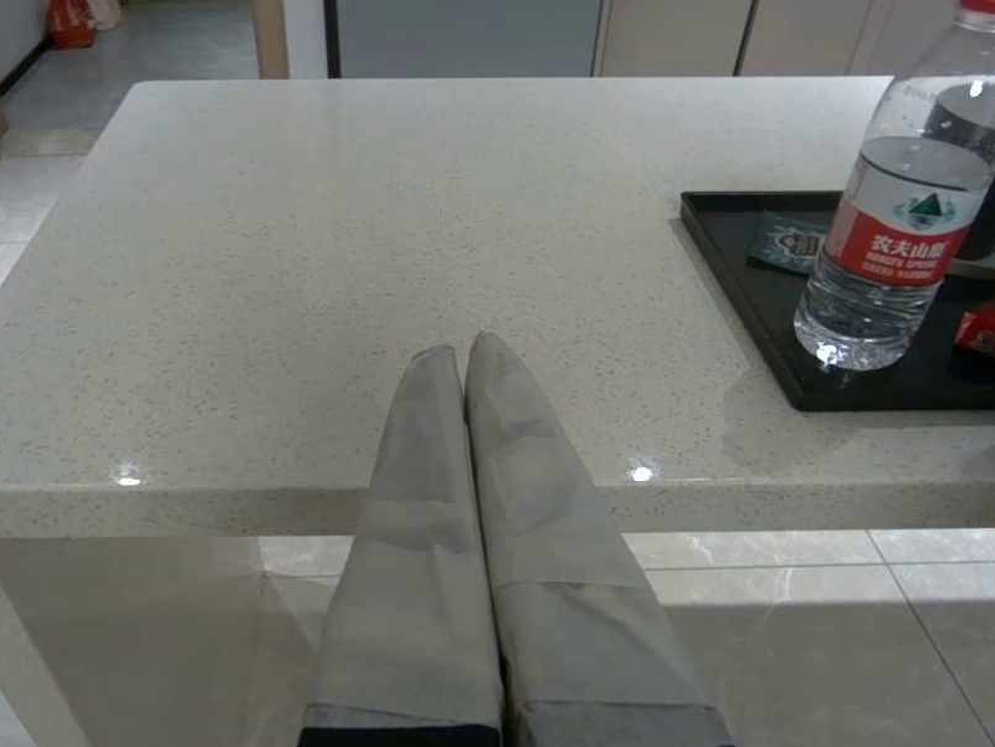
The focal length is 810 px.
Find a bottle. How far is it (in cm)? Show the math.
Pixel: (952, 107)
Edges: (869, 128), (987, 187)
Size in pixels = sqrt((987 - 869)^2 + (187 - 128)^2) = 132 px
Physical size ≈ 6.4 cm
Distance from the camera = focal length * physical size / size in pixels = 810 * 6.4 / 132 = 39.3 cm
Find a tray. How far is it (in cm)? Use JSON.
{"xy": [947, 378], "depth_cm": 49.2}
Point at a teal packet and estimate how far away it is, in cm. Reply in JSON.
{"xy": [786, 244], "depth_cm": 60.6}
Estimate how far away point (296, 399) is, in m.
0.483
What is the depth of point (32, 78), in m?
3.987
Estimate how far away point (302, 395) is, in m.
0.488
